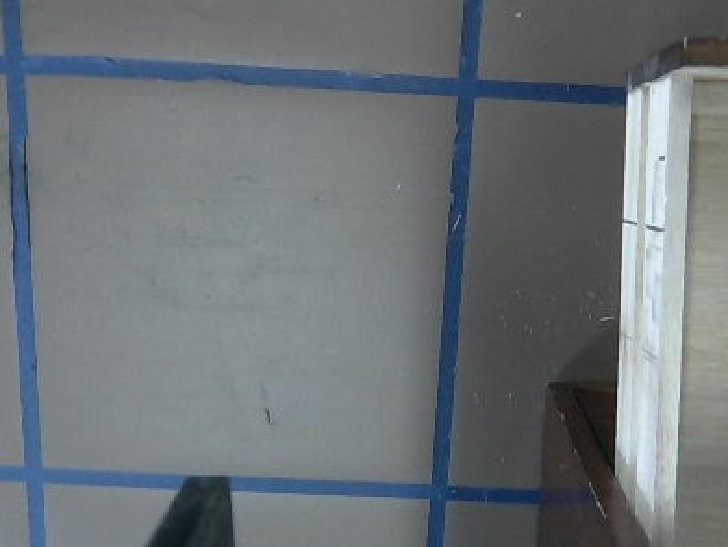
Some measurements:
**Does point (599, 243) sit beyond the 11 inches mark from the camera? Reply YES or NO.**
YES.

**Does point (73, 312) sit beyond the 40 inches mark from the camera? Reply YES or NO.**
NO.

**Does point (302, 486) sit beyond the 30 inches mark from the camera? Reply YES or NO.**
NO.

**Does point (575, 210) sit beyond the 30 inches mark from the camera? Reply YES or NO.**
NO.

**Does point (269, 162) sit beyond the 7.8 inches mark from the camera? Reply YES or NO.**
YES.

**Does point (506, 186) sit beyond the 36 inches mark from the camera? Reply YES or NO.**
NO.

